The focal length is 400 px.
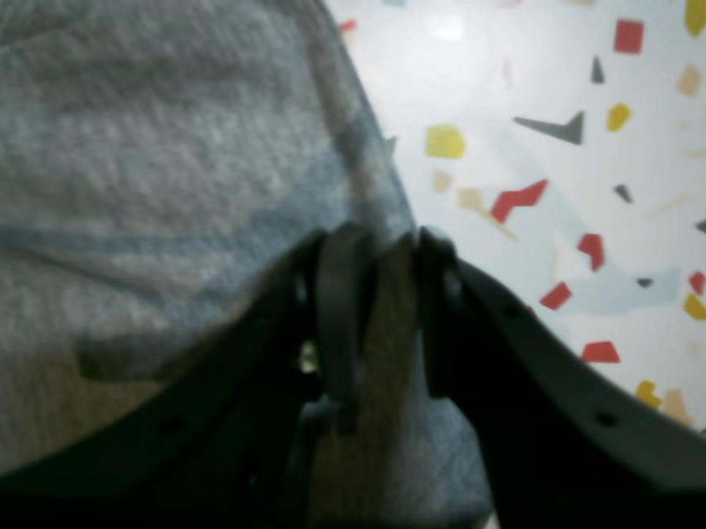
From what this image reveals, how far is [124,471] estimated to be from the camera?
0.166 feet

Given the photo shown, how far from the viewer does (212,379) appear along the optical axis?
6.9 centimetres

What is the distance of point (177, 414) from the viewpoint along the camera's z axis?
6.2 cm

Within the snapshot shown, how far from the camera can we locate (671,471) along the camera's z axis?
0.140ft

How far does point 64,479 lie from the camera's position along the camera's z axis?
0.05 m

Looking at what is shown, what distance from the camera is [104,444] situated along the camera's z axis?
0.183 ft

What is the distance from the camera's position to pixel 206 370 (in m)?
0.07

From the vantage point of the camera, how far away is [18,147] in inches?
3.51

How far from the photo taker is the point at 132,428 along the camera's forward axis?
59 mm
